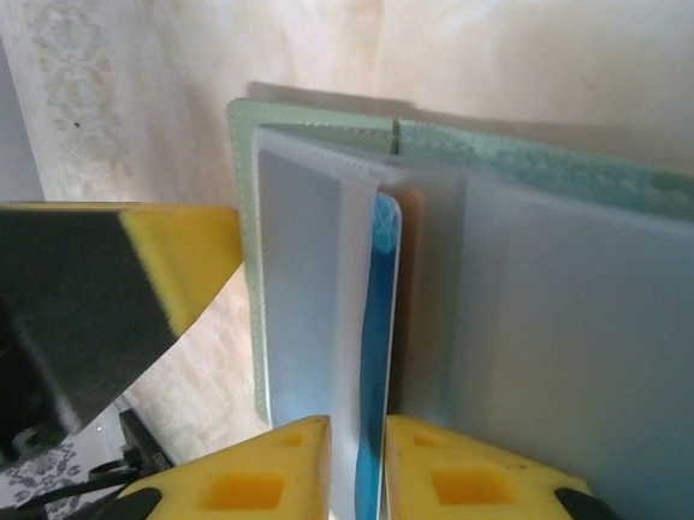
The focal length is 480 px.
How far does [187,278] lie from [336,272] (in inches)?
1.99

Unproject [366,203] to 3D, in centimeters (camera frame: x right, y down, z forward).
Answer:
(0.3, -1.0, 8.2)

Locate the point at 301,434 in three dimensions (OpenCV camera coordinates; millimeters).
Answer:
(-8, 30, 81)

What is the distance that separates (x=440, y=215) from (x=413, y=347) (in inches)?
1.09

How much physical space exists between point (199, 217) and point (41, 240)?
38mm

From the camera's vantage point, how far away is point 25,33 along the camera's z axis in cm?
33.1

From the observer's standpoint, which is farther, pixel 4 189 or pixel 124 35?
pixel 4 189

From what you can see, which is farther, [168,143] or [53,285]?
[168,143]

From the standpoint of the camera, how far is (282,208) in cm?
11.2

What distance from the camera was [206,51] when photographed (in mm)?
139

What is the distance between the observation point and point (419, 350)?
0.089m

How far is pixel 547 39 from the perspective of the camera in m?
0.064

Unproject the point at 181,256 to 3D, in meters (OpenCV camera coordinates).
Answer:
(-0.044, -0.001, 0.126)

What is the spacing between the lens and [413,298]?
0.286 feet

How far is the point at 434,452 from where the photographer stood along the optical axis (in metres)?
0.074

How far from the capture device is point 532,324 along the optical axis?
0.227 feet

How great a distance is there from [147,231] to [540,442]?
0.323ft

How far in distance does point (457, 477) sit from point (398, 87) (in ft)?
0.219

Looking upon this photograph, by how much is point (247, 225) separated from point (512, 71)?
87 mm

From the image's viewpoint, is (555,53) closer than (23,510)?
Yes

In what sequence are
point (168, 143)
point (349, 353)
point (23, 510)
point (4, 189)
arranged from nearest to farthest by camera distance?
point (349, 353)
point (168, 143)
point (23, 510)
point (4, 189)

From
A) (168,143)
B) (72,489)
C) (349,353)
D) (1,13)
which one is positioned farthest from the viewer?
(1,13)

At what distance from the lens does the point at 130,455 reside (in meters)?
0.379
